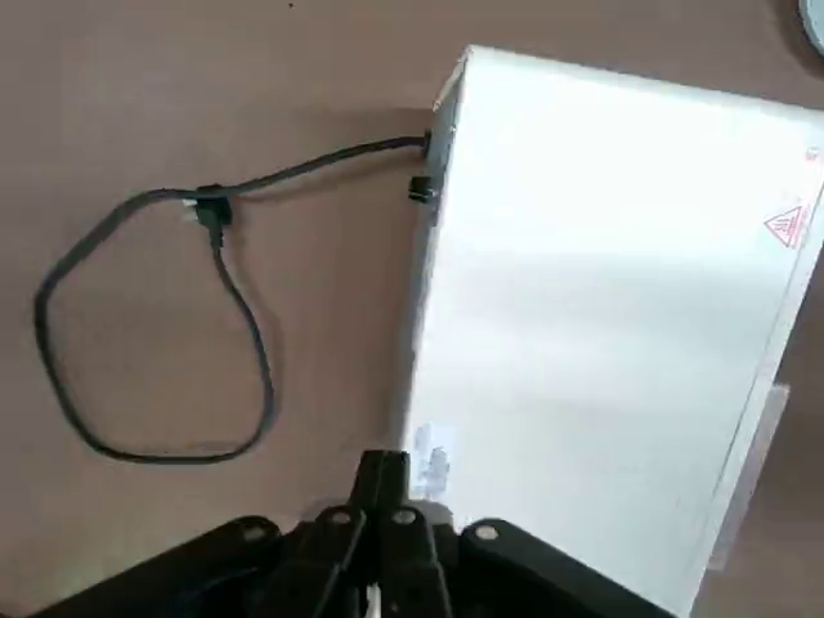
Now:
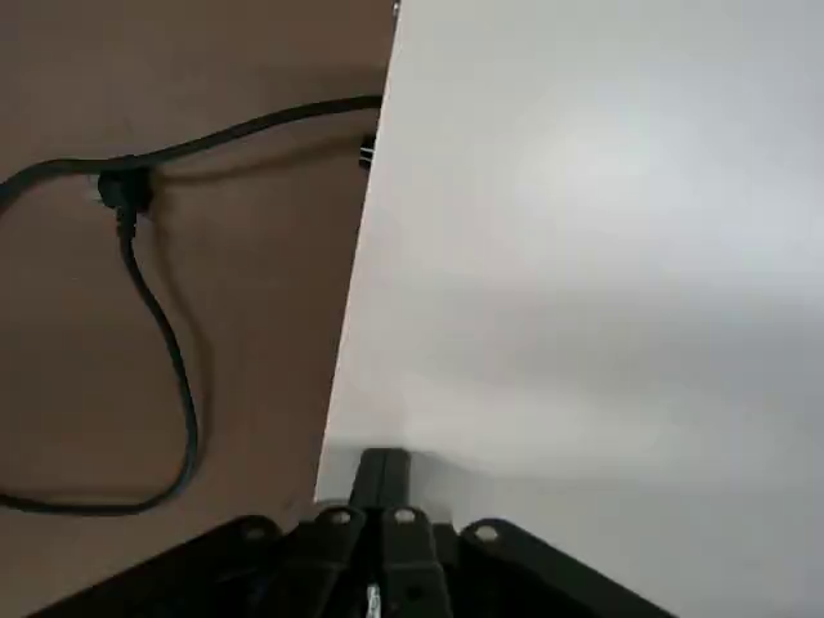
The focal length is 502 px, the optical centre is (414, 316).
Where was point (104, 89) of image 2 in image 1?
[193, 131]
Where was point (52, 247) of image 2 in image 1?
[153, 256]
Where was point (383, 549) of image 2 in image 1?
on the gripper
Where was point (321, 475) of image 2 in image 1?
[413, 403]
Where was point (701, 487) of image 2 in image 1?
[639, 402]
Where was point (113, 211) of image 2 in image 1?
[207, 229]
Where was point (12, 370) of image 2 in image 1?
[123, 353]
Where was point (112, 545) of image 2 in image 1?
[205, 487]
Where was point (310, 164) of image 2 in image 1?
[356, 184]
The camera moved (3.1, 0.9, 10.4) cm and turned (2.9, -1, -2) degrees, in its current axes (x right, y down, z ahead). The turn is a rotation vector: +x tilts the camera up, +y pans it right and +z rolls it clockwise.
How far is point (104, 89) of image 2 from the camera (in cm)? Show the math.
In image 1: (193, 131)
Lens distortion: small
With the camera's turn undone = (193, 131) rotated by (-2.9, 1, 2) degrees = (213, 153)
Shift in x = 213 − 104 = 109 px
Pixels from centre = 213 − 414 = -201 px
Depth = (focal length × move right − pixels from centre × move ahead) / shift = (502 × 3.1 − (-201) × 10.4) / 109 = (1556.2 − (-2090.4)) / 109 = 3646.6 / 109 = 33.5 cm
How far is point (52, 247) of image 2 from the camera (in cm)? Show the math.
In image 1: (153, 256)
Lens distortion: small
With the camera's turn undone = (153, 256) rotated by (-2.9, 1, 2) degrees = (167, 273)
Shift in x = 167 − 52 = 115 px
Pixels from centre = 167 − 414 = -247 px
Depth = (focal length × move right − pixels from centre × move ahead) / shift = (502 × 3.1 − (-247) × 10.4) / 115 = (1556.2 − (-2568.8)) / 115 = 4125 / 115 = 35.9 cm
